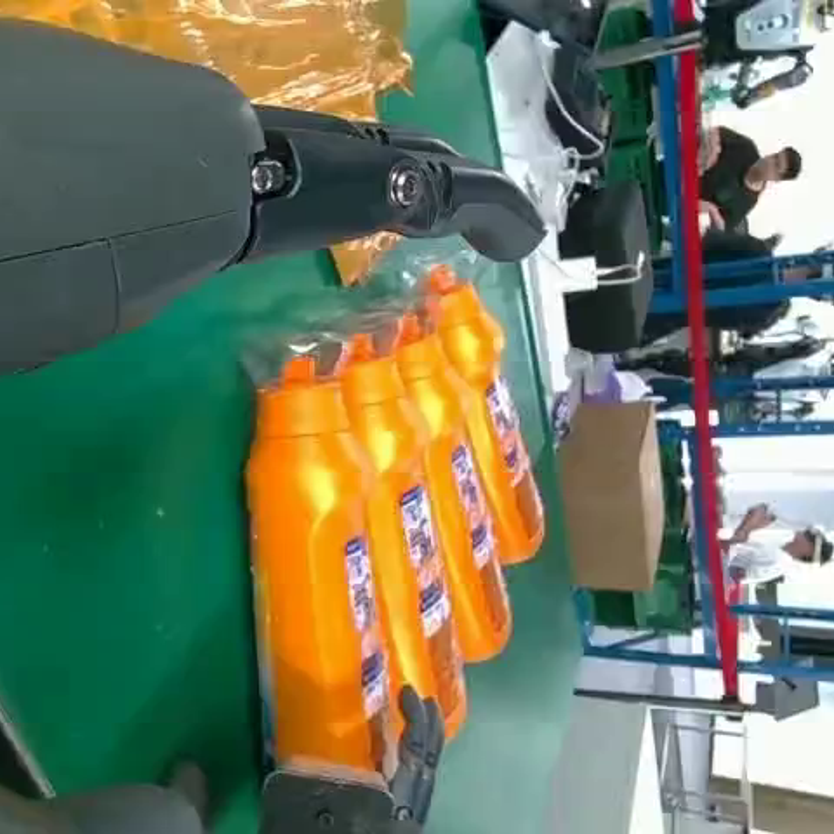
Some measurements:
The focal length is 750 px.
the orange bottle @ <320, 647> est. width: 2.5 inches
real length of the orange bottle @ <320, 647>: 8.6 inches
